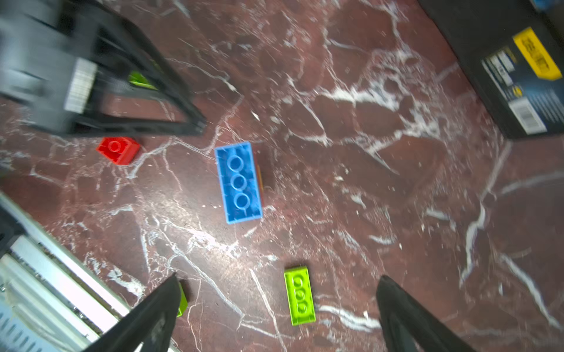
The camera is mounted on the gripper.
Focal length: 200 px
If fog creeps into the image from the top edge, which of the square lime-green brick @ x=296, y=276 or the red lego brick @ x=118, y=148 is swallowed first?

The red lego brick

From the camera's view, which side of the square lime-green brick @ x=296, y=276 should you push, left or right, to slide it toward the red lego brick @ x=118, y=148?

Right

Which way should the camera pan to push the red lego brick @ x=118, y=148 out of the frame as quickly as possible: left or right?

Right

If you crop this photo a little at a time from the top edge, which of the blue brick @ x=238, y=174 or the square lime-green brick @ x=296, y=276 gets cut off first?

The blue brick

